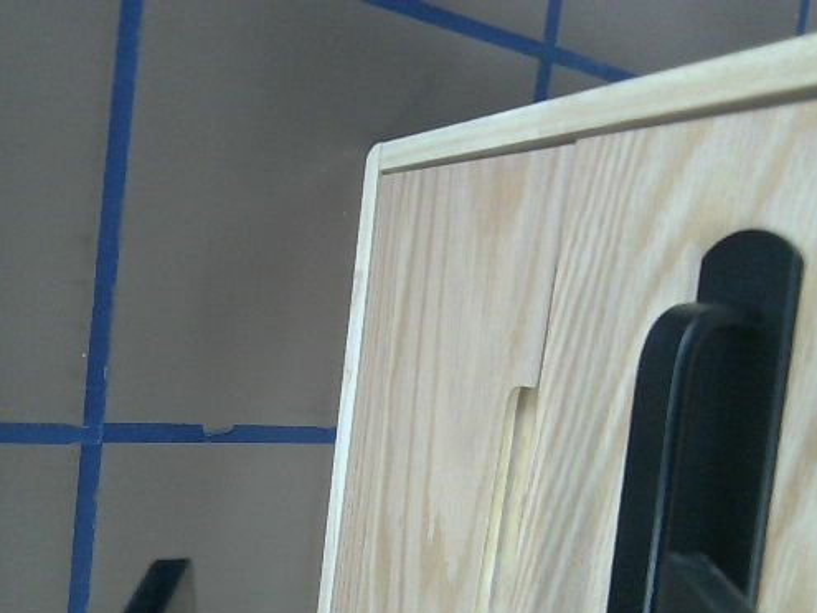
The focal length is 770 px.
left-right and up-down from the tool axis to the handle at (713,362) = right: 7.8 cm; up: 3.7 cm
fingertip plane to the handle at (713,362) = 5.5 cm
